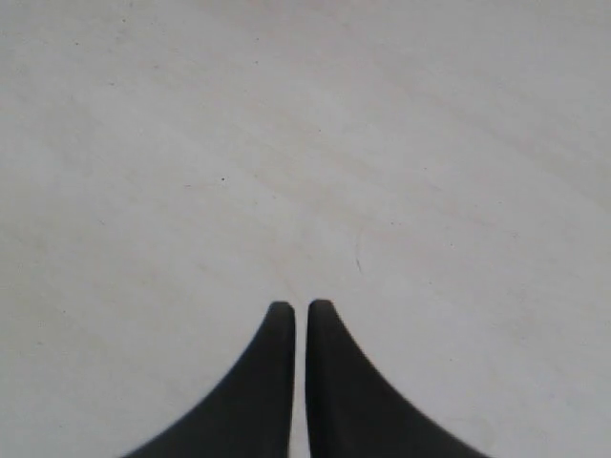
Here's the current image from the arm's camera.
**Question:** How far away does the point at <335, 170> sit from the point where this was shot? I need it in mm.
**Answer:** about 290 millimetres

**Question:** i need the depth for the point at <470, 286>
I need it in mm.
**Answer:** about 272 millimetres

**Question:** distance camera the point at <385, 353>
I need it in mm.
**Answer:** about 271 millimetres

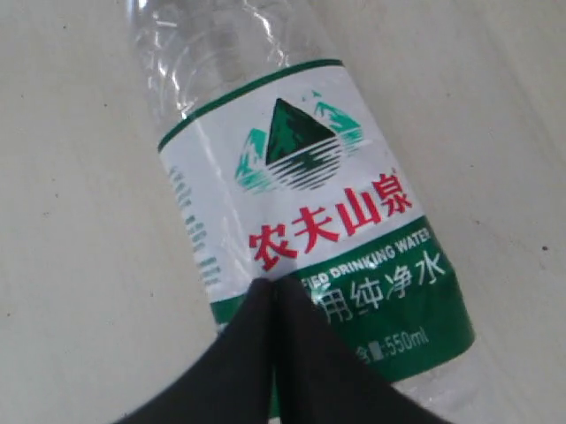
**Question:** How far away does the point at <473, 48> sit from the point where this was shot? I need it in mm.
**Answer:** about 154 millimetres

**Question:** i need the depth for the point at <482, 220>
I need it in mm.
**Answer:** about 150 millimetres

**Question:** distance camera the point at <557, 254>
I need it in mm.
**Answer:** about 144 millimetres

